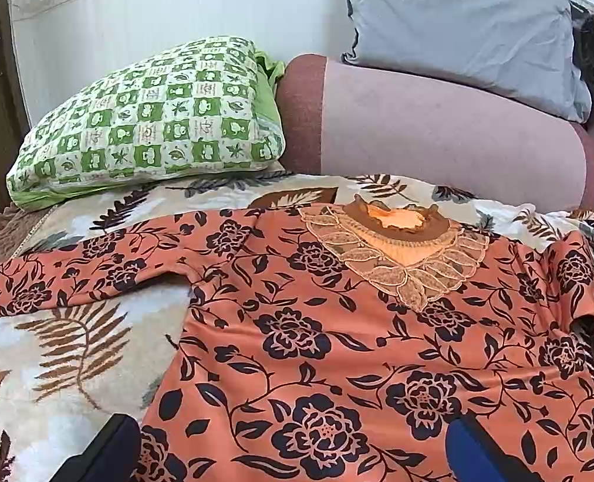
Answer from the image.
[request] Is the gap between the camera and the leaf blanket at pixel (17, 380) smaller than 110 mm? (yes/no)
[reply] no
[request] Along the viewing direction, how far away is point (183, 211)? Measure in millimeters.
[reply] about 538 mm
[request] Can you tell how much farther the camera is from point (473, 170) than from point (212, 245)? Measure in millimeters.
[reply] about 213 mm
[request] So how far away from us is point (408, 274) in this picture? Measure in millimeters.
[reply] about 441 mm
[request] camera to point (416, 399) distance pls
Measure in millimeters.
[reply] about 287 mm
[request] please estimate depth for point (456, 52)
Measure in millimeters.
[reply] about 681 mm
